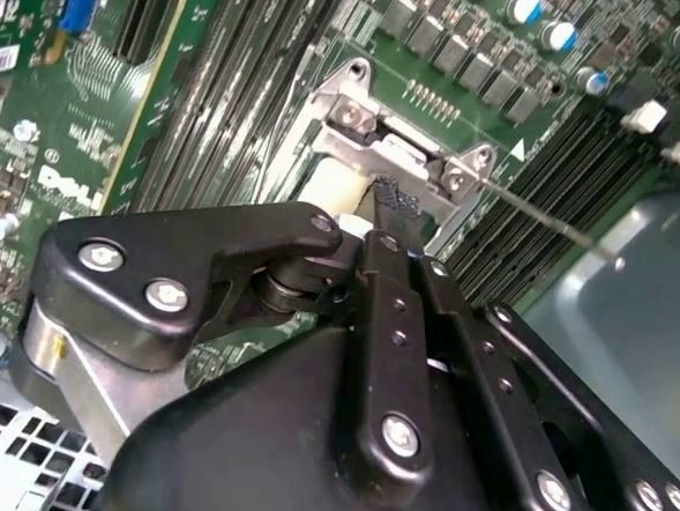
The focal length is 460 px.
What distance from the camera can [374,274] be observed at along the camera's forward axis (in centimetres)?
10.1

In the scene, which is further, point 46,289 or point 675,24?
point 675,24

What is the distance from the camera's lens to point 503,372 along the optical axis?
0.290ft

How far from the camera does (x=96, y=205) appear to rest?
0.606 ft

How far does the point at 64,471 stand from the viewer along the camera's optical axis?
248mm

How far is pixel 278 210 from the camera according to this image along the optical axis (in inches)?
4.35

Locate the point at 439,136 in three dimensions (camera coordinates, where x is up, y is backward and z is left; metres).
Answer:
(0.043, -0.165, -0.036)

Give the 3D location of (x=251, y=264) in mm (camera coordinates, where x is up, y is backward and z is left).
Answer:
(-2, -97, 19)

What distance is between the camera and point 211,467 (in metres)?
0.054

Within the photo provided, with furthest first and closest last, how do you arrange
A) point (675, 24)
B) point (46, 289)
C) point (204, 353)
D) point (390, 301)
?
point (204, 353) → point (675, 24) → point (390, 301) → point (46, 289)

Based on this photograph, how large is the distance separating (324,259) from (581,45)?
0.375 ft

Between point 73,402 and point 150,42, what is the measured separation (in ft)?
0.401

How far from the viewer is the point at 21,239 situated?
194 mm

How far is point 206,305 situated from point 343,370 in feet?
0.083

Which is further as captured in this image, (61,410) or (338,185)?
(338,185)

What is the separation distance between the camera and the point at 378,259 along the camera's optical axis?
0.368 feet

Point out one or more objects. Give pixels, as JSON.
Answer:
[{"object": "thin lever wire", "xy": [535, 213]}]

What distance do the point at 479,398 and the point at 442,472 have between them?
16 millimetres
